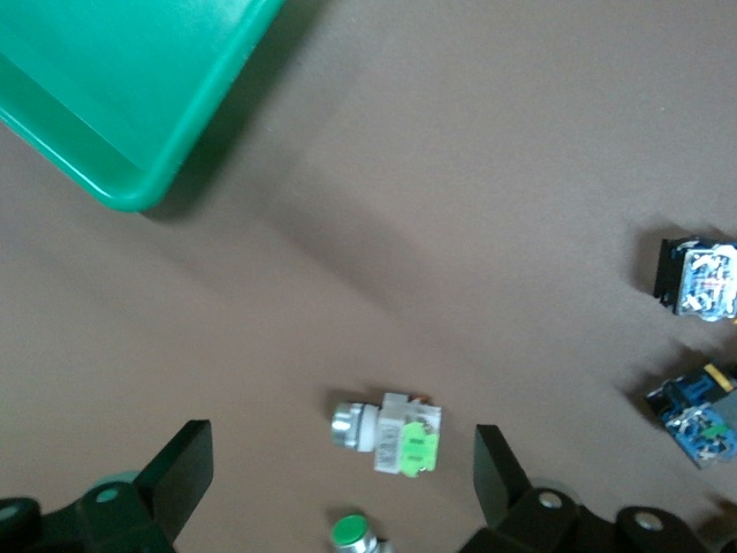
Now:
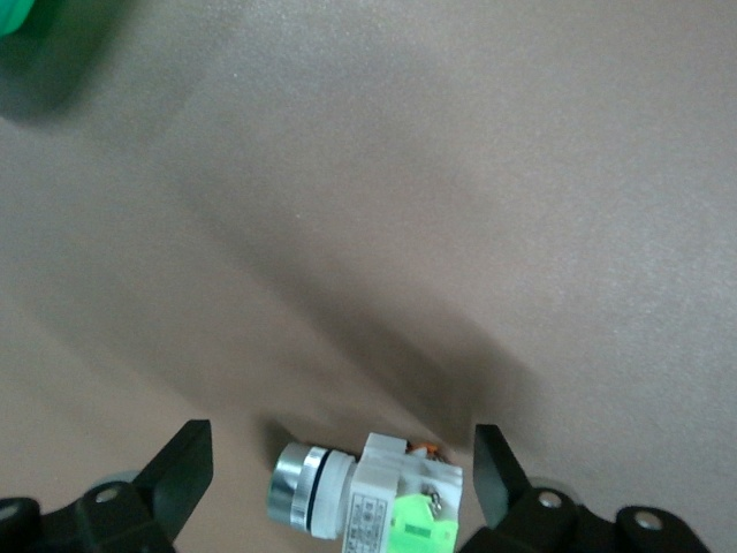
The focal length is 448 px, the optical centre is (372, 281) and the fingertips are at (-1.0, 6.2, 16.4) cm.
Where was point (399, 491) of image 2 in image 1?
[406, 421]
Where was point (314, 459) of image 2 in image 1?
[356, 409]
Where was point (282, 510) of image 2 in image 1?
[340, 439]
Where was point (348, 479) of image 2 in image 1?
[376, 419]
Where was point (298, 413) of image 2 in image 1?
[343, 384]
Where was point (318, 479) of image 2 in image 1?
[360, 420]
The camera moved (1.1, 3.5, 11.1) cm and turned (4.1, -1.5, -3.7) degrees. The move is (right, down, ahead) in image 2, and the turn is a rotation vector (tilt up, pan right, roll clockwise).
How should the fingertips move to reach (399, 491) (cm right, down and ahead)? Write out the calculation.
Match in image 1: (406, 421)
Lens distortion: small
Without the rotation = (406, 421) rotated by (-4.1, 1.5, 3.7) degrees = (408, 460)
Disparity in y = 460 − 491 = -31 px
Pixels from centre = 460 − 281 = 179 px
Depth = (focal length × move down − pixels from centre × move ahead) / disparity = (448 × 3.5 − 179 × 11.1) / (-31) = (1568 − 1986.9) / (-31) = -418.9 / (-31) = 13.5 cm
Right of the camera = (x − centre x) × depth / focal length = (399 − 372) × 13.5 / 448 = 0.8 cm
Down from the camera = (y − centre y) × depth / focal length = (491 − 281) × 13.5 / 448 = 6.3 cm
Offset = (right, down, depth) − fingertips = (0.8, 6.3, 13.5) − (-1.0, 6.2, 16.4) = (1.8, 0.1, -2.9) cm
Is that point where the fingertips would close? maybe
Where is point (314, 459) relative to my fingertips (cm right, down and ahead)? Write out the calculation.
Match in image 1: (356, 409)
Lens distortion: small
Without the rotation = (356, 409) rotated by (-4.1, 1.5, 3.7) degrees = (358, 443)
Disparity in x = 358 − 314 = 44 px
Pixels from centre = 358 − 372 = -14 px
Depth = (focal length × move right − pixels from centre × move ahead) / disparity = (448 × 1.1 − (-14) × 11.1) / 44 = (492.8 − (-155.4)) / 44 = 648.2 / 44 = 14.7 cm
Right of the camera = (x − centre x) × depth / focal length = (314 − 372) × 14.7 / 448 = -1.9 cm
Down from the camera = (y − centre y) × depth / focal length = (459 − 281) × 14.7 / 448 = 5.8 cm
Offset = (right, down, depth) − fingertips = (-1.9, 5.8, 14.7) − (-1.0, 6.2, 16.4) = (-0.9, -0.4, -1.7) cm
Is that point where the fingertips would close? yes
